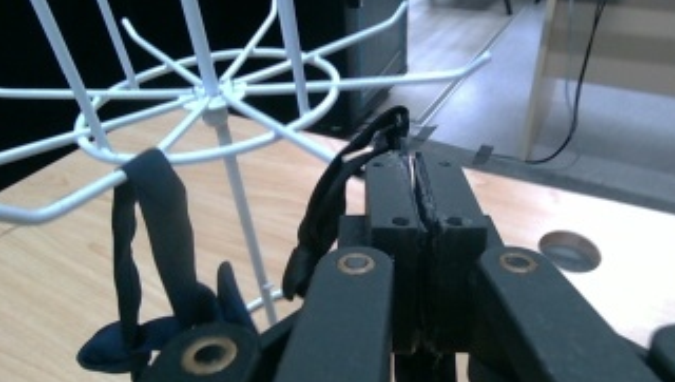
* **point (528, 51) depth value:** 93.7in
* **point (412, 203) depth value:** 3.4in
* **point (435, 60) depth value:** 93.8in
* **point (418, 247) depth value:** 3.2in
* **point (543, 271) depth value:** 2.6in
